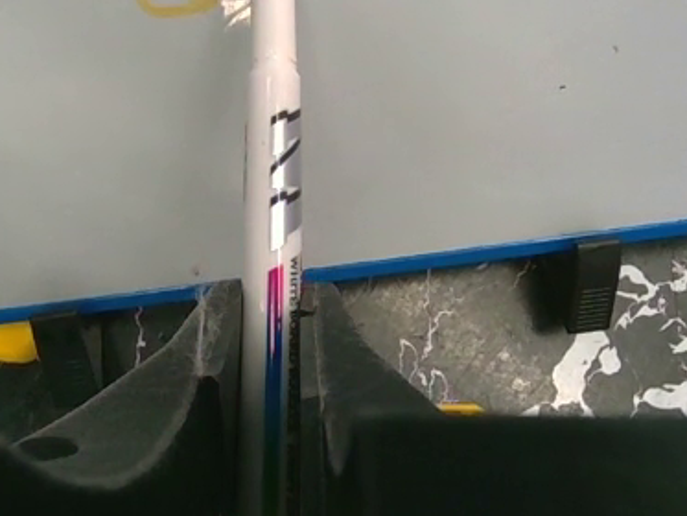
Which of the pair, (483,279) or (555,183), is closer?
(555,183)

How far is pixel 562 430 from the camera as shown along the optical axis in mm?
36

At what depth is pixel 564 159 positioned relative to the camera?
0.683 feet

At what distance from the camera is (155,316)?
24.9 cm

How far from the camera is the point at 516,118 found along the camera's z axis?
0.643ft

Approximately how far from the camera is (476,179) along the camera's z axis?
0.210 meters

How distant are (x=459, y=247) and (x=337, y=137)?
5.6 cm

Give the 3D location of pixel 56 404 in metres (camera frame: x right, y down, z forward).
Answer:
(-0.082, 0.041, 0.226)

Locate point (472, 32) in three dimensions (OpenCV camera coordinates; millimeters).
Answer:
(29, -50, 176)

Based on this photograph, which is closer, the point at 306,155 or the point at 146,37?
the point at 146,37

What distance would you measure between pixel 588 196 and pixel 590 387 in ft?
0.219

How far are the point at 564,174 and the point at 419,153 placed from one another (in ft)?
0.136

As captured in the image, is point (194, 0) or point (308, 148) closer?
point (194, 0)

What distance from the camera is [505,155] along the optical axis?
0.204m

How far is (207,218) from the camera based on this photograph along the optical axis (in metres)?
0.206

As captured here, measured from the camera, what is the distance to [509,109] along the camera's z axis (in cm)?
19.4

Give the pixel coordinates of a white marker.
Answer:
(273, 107)

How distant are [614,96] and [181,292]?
126 millimetres
